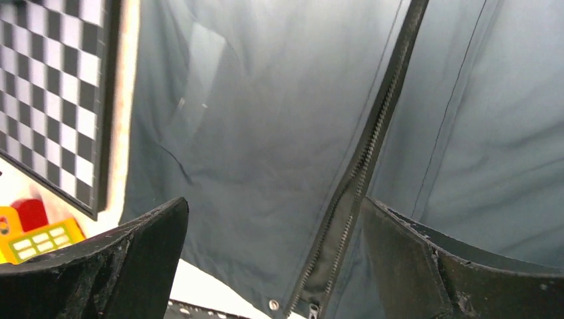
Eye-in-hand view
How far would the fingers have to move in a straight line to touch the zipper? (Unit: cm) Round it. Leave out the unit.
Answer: 12
